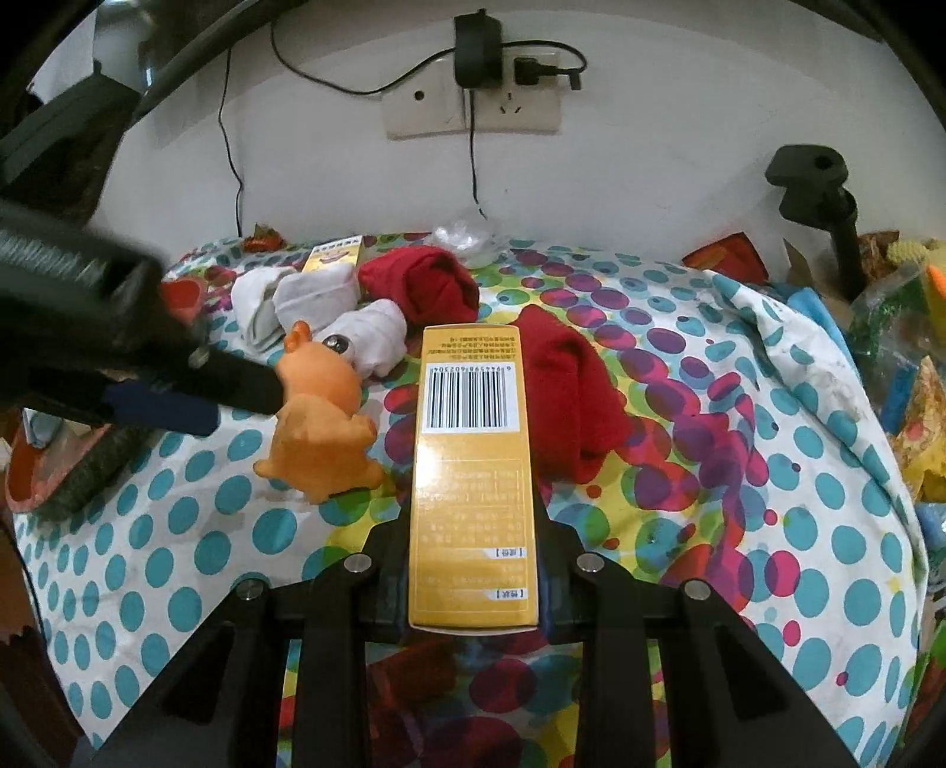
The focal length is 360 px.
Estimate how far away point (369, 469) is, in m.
0.151
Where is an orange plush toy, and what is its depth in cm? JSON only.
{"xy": [323, 438], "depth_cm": 12.9}
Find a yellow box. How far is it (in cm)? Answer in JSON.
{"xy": [474, 579], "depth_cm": 7.5}
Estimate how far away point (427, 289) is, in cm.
20.8
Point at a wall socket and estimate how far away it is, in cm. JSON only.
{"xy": [510, 107], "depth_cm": 24.5}
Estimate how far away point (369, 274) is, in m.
0.249
